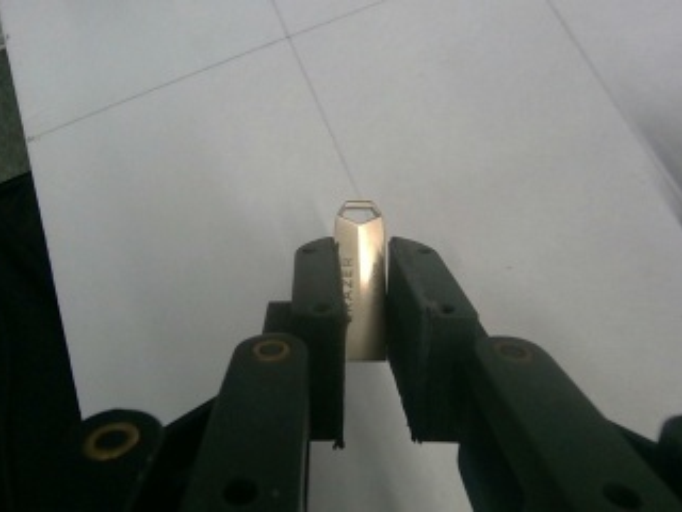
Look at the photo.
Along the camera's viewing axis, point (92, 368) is 14.6 cm out.
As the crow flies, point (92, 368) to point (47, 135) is 9.0 cm.
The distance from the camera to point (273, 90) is 16.8 cm.
